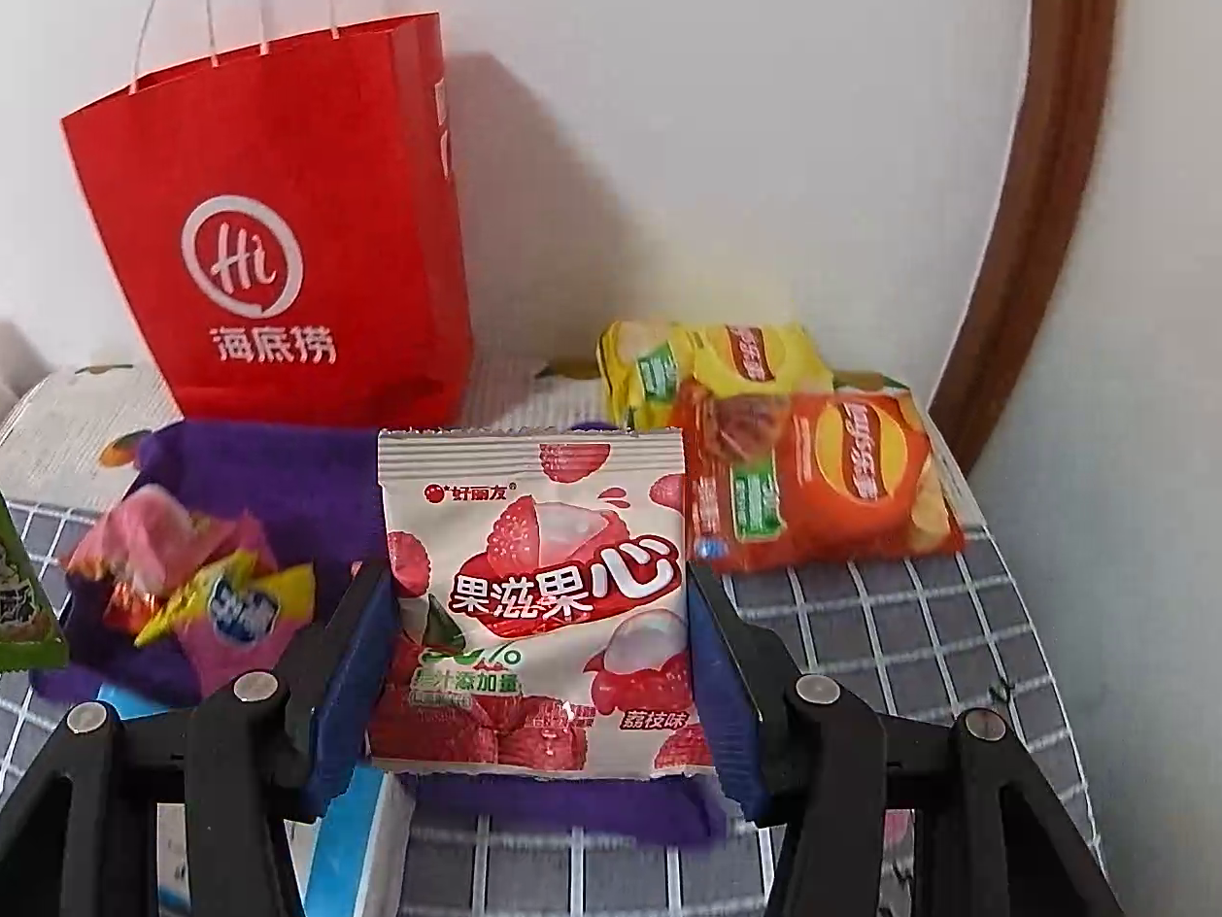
camera to the white lychee-and-strawberry gummy packet distance pls
In cm, please. Leave out the unit. -> 10.7
camera to the bed cover distance pls
In cm, please. Leave out the unit. -> 26.6
How distant is the bed cover at x=866, y=682 from the white lychee-and-strawberry gummy packet at x=536, y=585, in cm? Leave out the unit. -> 26.3
How wide is the white lychee-and-strawberry gummy packet, for grasping purposes, in cm? Leave out the unit. -> 5.3
